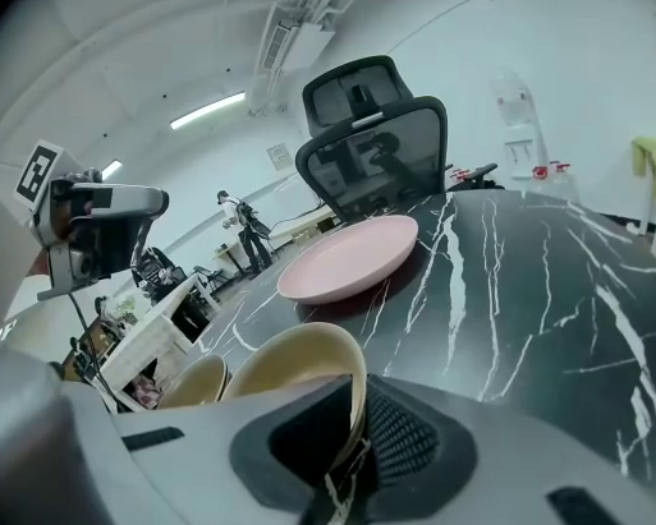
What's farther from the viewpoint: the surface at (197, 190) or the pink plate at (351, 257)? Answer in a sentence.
Between the surface at (197, 190) and the pink plate at (351, 257), the more distant from the lens is the surface at (197, 190).
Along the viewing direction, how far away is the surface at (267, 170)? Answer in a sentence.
The estimated depth of the surface at (267, 170) from the camera is 14.2 feet.
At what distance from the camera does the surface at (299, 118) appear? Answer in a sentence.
The camera sees the surface at (299, 118) at a depth of 13.1 feet.
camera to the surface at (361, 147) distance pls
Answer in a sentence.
The distance from the camera to the surface at (361, 147) is 1.8 feet.
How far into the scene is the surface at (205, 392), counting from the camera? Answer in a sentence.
The estimated depth of the surface at (205, 392) from the camera is 0.6 feet.
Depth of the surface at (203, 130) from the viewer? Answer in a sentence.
From the lens, the surface at (203, 130) is about 11.8 feet away.
